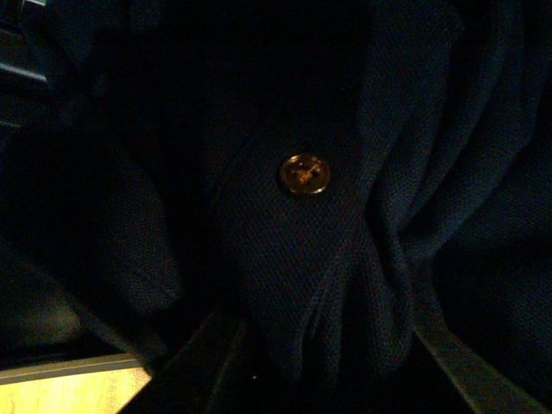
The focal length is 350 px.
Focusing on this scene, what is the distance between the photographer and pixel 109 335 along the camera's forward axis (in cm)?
8.4

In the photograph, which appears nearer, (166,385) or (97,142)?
(166,385)

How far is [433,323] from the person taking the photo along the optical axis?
7.0cm

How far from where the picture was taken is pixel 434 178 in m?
0.077

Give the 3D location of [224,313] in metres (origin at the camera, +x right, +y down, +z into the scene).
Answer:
(-0.011, 0.022, 0.073)

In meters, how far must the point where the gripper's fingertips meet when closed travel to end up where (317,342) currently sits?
0.037

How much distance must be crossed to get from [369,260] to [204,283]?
0.036 metres

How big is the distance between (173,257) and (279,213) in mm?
31

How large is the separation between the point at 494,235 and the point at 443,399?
0.154 ft

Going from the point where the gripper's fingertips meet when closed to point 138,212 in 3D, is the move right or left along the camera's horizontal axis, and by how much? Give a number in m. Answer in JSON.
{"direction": "left", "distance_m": 0.043}

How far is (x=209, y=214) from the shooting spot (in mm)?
71

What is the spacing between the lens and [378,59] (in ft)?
0.219

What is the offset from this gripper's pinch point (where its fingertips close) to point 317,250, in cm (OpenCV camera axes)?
(-0.2, -1.1, -3.7)

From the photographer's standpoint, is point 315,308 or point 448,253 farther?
point 448,253

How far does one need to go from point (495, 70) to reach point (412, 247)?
0.042 m

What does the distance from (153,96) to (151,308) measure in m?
0.055

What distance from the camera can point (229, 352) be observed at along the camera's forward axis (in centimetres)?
6.3

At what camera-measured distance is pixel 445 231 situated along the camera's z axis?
0.262 ft

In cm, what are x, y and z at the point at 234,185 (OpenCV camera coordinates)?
(-0.8, -0.5, 6.8)

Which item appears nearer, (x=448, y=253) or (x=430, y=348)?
(x=430, y=348)

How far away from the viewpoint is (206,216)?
0.236ft

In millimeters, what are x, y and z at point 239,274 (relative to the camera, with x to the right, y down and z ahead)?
(-7, 12, 67)

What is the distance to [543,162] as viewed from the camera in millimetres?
83
